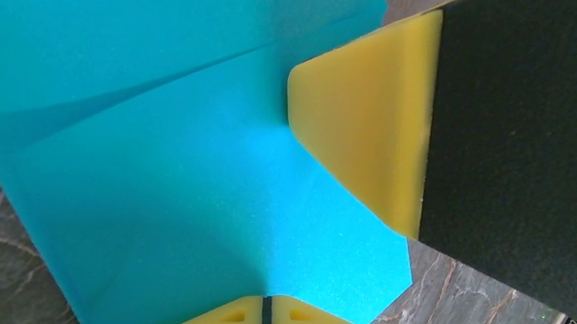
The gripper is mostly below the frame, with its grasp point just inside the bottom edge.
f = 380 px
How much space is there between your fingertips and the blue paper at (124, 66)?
About 6.5 cm

